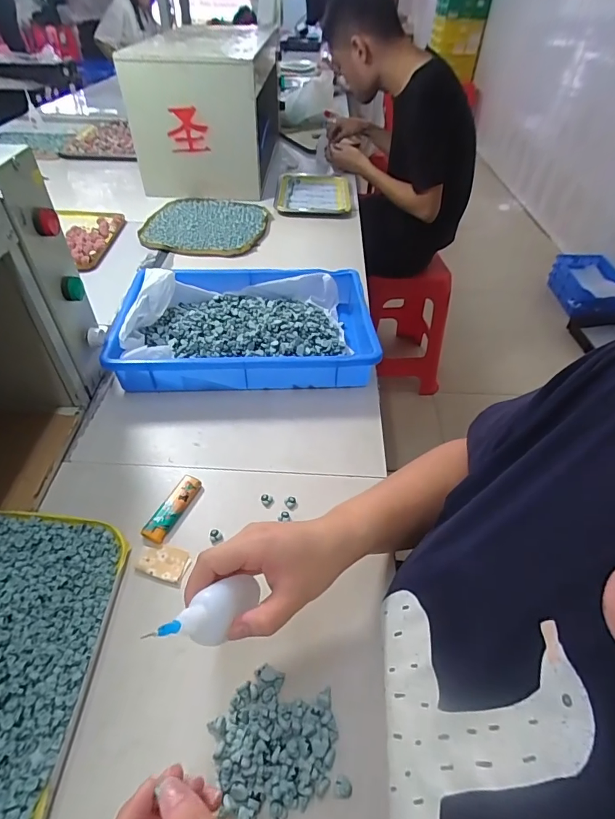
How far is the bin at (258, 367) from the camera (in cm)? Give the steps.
Opposite edges: (100, 355), (382, 350)
True size ≈ 42.5 cm
Size in the image = sqrt((382 - 100)^2 + (355 - 350)^2) = 282 px
Focal length ≈ 420 px
Distance from the camera = focal length * true size / size in the image = 420 * 42.5 / 282 = 63.3 cm
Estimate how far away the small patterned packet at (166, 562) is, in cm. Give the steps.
Opposite edges: (140, 552), (185, 572)
True size ≈ 4.8 cm
Size in the image = sqrt((185 - 140)^2 + (572 - 552)^2) = 49 px
Distance from the camera = focal length * true size / size in the image = 420 * 4.8 / 49 = 41.1 cm
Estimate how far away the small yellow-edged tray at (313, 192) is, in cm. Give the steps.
Opposite edges: (275, 198), (352, 199)
True size ≈ 19.7 cm
Size in the image = sqrt((352 - 275)^2 + (199 - 198)^2) = 77 px
Distance from the camera = focal length * true size / size in the image = 420 * 19.7 / 77 = 107.5 cm
